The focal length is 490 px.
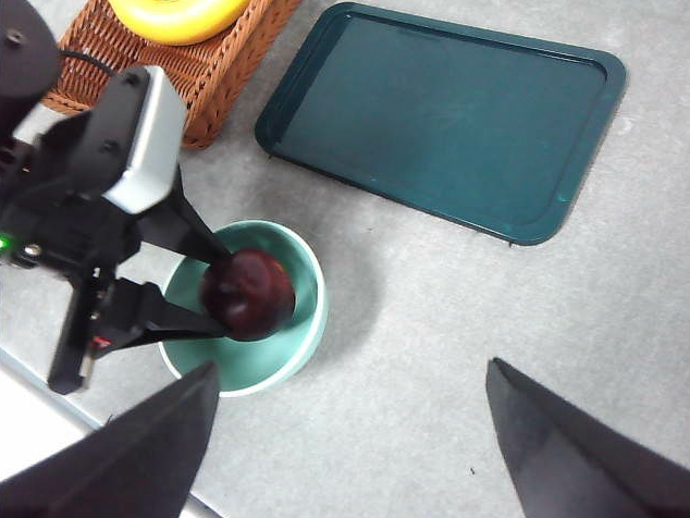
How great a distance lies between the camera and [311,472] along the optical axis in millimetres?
327

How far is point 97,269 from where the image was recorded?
245mm

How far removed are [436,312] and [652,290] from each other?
0.440ft

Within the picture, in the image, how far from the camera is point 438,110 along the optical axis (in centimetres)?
39.0

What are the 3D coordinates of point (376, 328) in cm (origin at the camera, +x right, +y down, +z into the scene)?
(2.2, 4.9, 34.8)

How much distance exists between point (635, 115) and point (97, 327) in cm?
36.7

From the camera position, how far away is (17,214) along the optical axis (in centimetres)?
21.0

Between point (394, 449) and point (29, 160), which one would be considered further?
point (394, 449)

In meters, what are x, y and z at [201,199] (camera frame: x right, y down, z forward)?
(-0.125, -0.052, 0.432)

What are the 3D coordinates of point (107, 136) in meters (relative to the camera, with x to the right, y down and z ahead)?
(-0.097, -0.050, 0.204)

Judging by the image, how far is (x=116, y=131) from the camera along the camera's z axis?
0.667ft

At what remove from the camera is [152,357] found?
391mm

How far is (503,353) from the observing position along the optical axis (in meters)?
0.318

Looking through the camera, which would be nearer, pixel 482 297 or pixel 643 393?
pixel 643 393

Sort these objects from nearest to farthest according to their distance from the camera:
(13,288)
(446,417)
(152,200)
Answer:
(152,200)
(446,417)
(13,288)

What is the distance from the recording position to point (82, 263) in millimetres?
233

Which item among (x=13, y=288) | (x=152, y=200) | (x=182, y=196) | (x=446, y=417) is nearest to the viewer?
(x=152, y=200)

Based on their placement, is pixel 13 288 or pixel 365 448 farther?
pixel 13 288

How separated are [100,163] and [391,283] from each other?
0.695 ft

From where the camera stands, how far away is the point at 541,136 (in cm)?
35.7

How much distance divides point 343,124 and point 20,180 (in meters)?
0.255

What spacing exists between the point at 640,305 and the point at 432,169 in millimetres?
167

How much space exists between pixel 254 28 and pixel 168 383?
291mm
